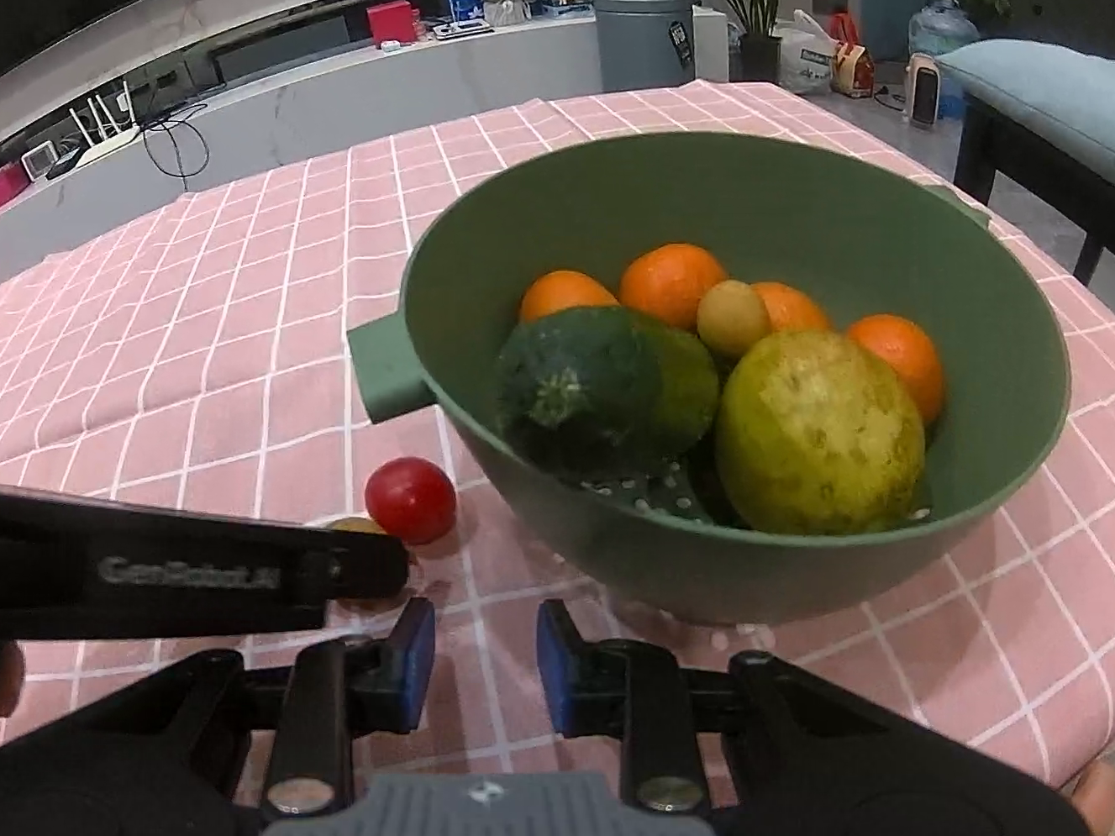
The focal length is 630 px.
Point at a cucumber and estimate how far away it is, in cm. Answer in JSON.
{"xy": [602, 393], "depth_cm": 8.8}
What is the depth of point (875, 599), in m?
0.161
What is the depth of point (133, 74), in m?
1.360
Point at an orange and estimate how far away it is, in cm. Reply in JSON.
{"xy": [896, 339], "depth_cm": 16.8}
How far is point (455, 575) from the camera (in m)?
0.194
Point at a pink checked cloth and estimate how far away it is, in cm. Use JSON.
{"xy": [162, 362], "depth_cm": 31.0}
